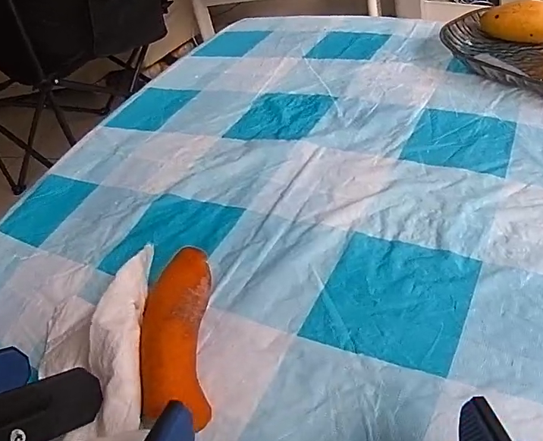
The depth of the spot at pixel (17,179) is 131 centimeters.
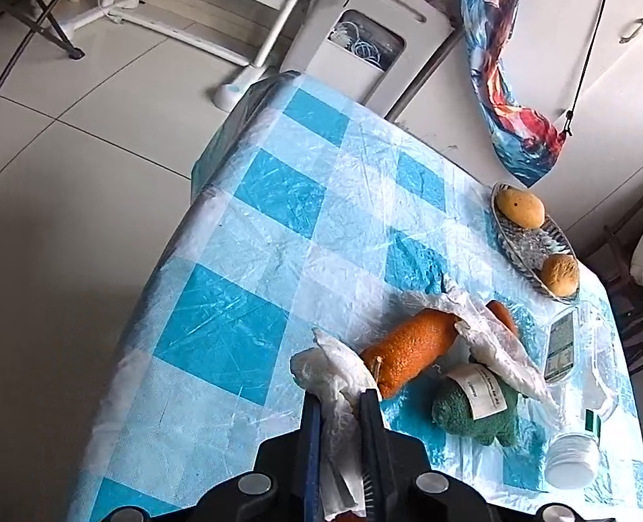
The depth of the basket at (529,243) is 41 centimeters.
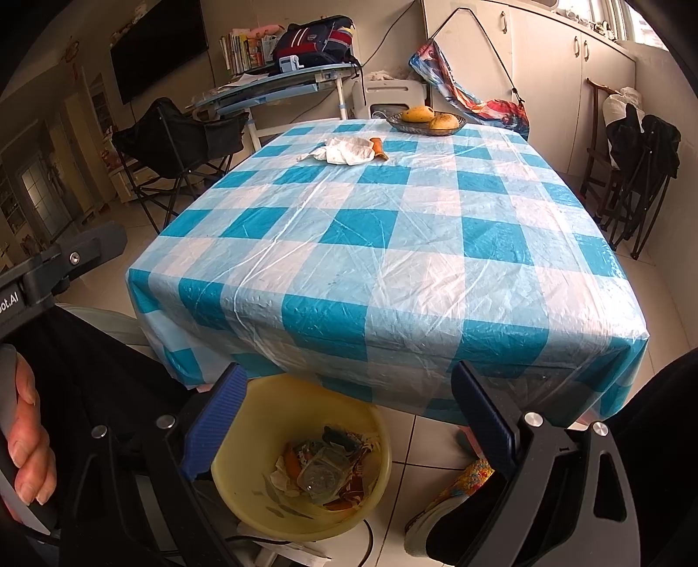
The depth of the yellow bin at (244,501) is 23 centimeters.
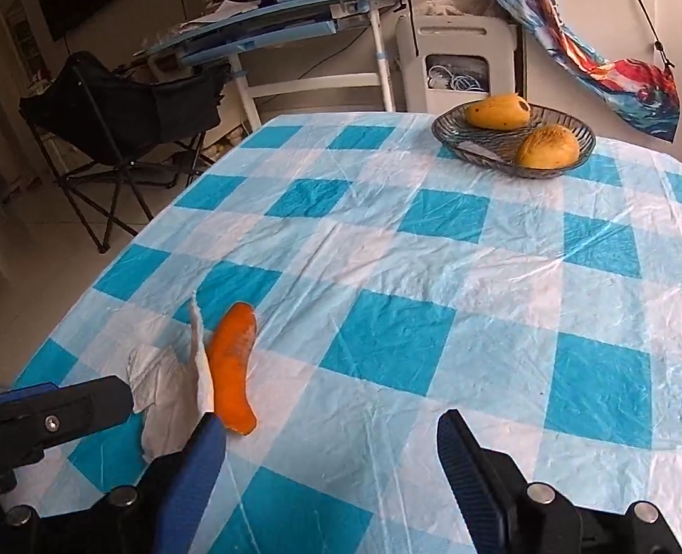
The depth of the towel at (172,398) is 18 centimeters.
